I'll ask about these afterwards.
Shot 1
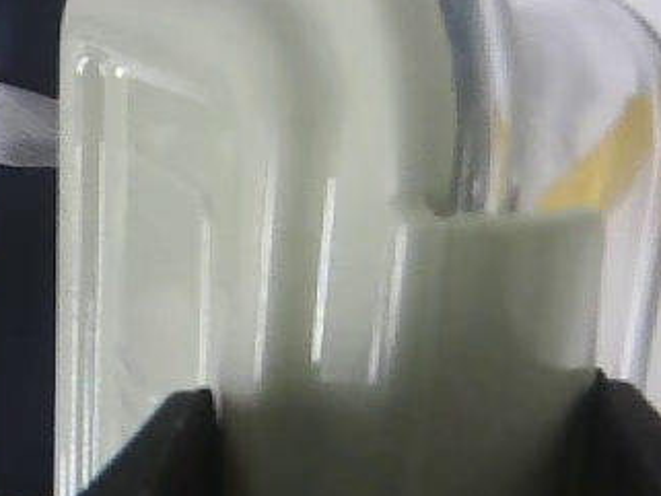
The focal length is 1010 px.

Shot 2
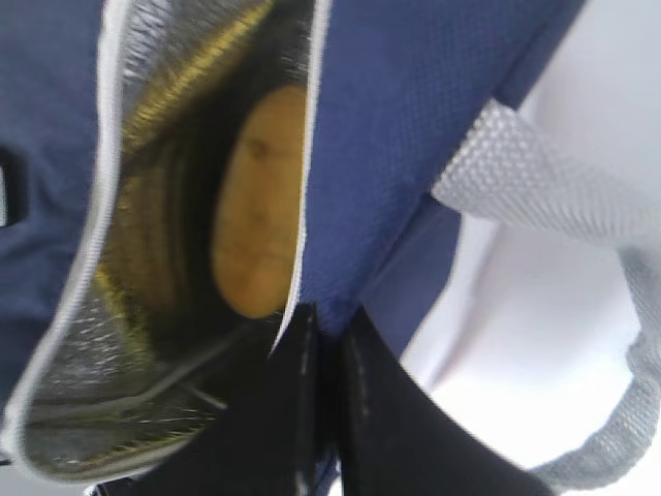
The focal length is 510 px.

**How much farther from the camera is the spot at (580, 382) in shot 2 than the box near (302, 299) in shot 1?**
16.2 centimeters

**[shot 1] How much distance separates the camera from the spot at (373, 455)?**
10.3 centimeters

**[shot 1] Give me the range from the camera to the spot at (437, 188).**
9.8 centimeters

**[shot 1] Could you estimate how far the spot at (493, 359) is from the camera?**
10.0 centimeters

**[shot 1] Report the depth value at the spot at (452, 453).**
10.2 centimeters

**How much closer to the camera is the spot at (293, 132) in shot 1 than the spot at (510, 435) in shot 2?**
18.1 centimeters

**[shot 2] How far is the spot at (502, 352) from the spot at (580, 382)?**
4.1 centimeters

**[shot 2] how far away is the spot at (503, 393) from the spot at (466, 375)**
2.2 centimeters

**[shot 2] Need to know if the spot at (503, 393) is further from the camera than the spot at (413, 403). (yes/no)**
yes

